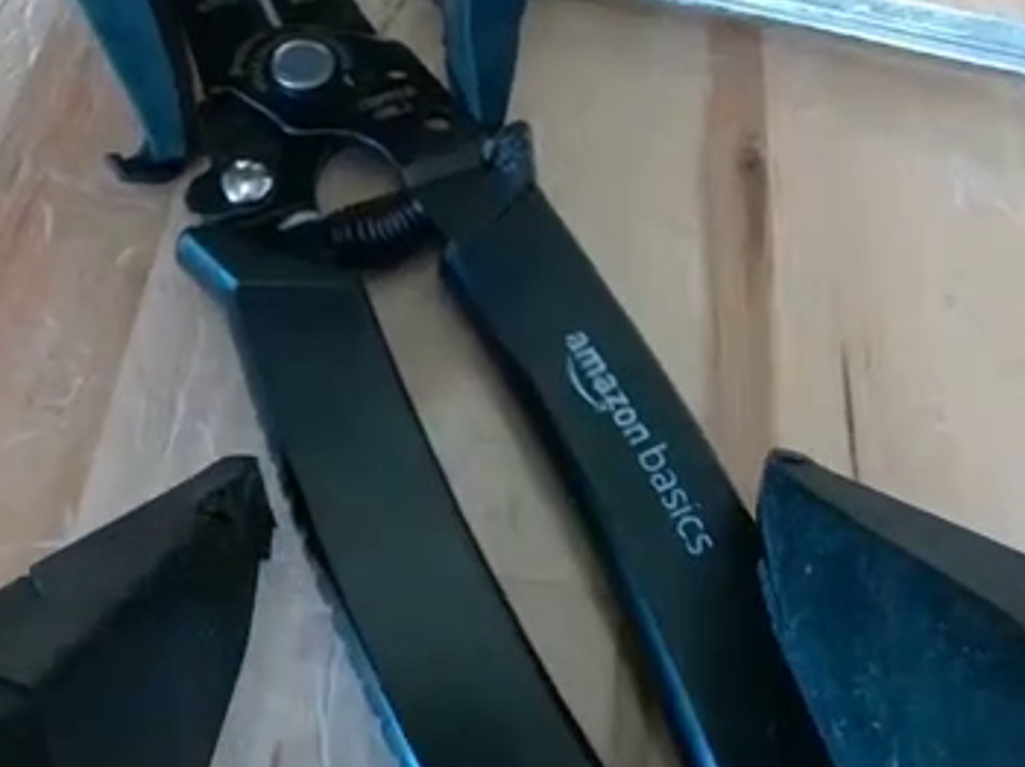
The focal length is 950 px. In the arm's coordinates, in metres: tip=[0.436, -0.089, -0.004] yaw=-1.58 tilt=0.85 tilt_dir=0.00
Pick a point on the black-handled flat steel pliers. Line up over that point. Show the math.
Black-handled flat steel pliers: at (598, 387)
Where the gripper would land: (519, 512)
Gap right in the image ≈ 0.010 m
Gap up in the image ≈ 0.013 m
Image right, in the arm's axes = (cos(yaw), sin(yaw)) = (cos(-1.58), sin(-1.58)) = (-0.009, -1.000)
Image up, in the arm's axes = (-sin(yaw), cos(yaw)) = (1.000, -0.009)
Move = gap right × image right + gap up × image up = 0.010 × (-0.009, -1.000) + 0.013 × (1.000, -0.009) = (0.013, -0.010) m
Target = tip + move = (0.436, -0.089) + (0.013, -0.010) = (0.449, -0.099) m
Length of the move = √(0.013² + (-0.010)²) = 0.016 m
Lined up to begin with (within 0.02 m)? 0.016 < 0.02, so yes
